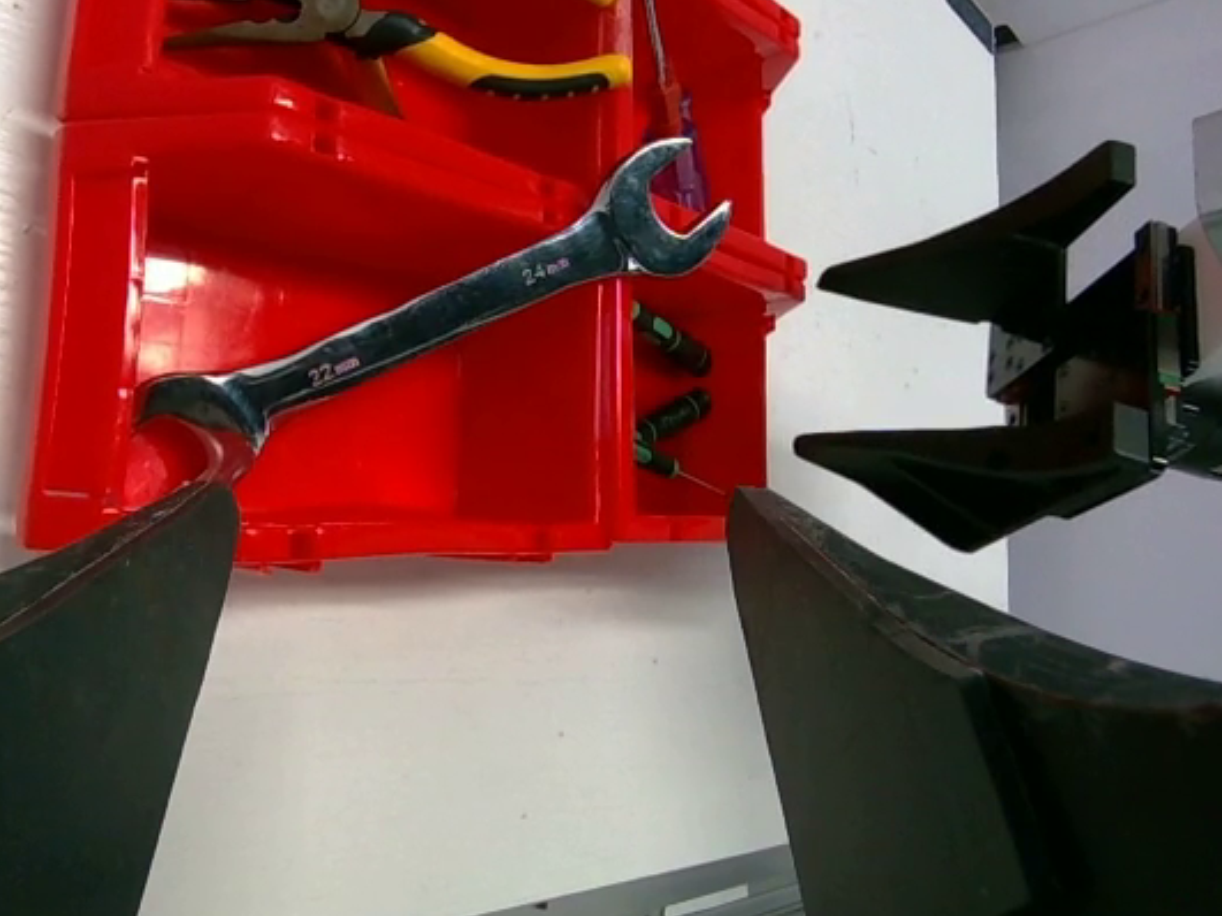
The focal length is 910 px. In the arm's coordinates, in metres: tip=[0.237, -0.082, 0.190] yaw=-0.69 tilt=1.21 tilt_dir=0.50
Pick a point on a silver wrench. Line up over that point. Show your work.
Silver wrench: pixel (622, 235)
Where the gripper would land: (91, 529)
Offset right in the picture ~ 0.136 m
Offset up in the picture ~ 0.103 m
Picture right, in the arm's axes = (cos(yaw), sin(yaw)) = (cos(-0.69), sin(-0.69)) = (0.771, -0.637)
Picture up, in the arm's axes = (-sin(yaw), cos(yaw)) = (0.637, 0.771)
Move = offset right * picture right + offset up * picture up = 0.136 * (0.771, -0.637) + 0.103 * (0.637, 0.771) = (0.170, -0.007) m
Target = tip + move = (0.237, -0.082) + (0.170, -0.007) = (0.407, -0.089) m
Length of the move = sqrt(0.170**2 + (-0.007)**2) = 0.170 m
Lined up already (within 0.02 m)? 0.170 >= 0.02, so no
